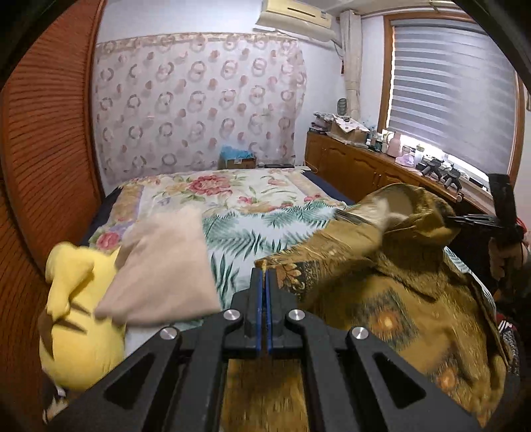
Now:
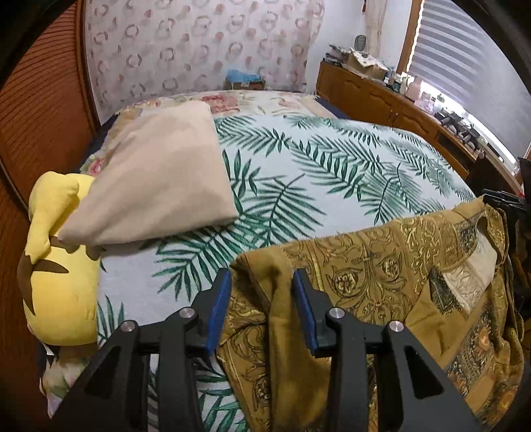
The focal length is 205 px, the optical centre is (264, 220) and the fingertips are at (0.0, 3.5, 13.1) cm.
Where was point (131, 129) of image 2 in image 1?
[142, 232]
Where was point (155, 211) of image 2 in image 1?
[165, 305]
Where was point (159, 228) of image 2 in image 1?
[167, 316]
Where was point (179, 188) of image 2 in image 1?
[181, 291]
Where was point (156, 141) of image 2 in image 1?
[162, 252]
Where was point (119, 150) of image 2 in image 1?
[134, 251]
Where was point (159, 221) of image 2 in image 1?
[168, 311]
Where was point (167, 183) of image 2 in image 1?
[171, 287]
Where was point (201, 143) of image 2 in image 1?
[194, 258]
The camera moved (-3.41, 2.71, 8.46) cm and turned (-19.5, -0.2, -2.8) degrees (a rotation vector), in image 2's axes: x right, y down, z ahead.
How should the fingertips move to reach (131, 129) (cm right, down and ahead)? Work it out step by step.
Match in image 1: (142, 232)
Lens distortion: too large to triangulate
Estimated depth ≈ 19.6 cm
Right of the camera ≈ -16.4 cm
Down from the camera ≈ -11.4 cm
Offset = (right, down, depth) − fingertips = (-16.4, -11.4, 19.6) − (0.0, 3.5, 13.1) = (-16.4, -14.9, 6.5) cm
Would the fingertips close on that exact spot? no
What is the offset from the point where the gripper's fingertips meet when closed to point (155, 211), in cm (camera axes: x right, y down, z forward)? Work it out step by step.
Match in image 1: (165, 305)
Lens distortion: too large to triangulate
Estimated depth ≈ 14.6 cm
Right of the camera ≈ -8.6 cm
Down from the camera ≈ -0.7 cm
Offset = (right, down, depth) − fingertips = (-8.6, -0.7, 14.6) − (0.0, 3.5, 13.1) = (-8.6, -4.2, 1.5) cm
Would the fingertips close on that exact spot? no
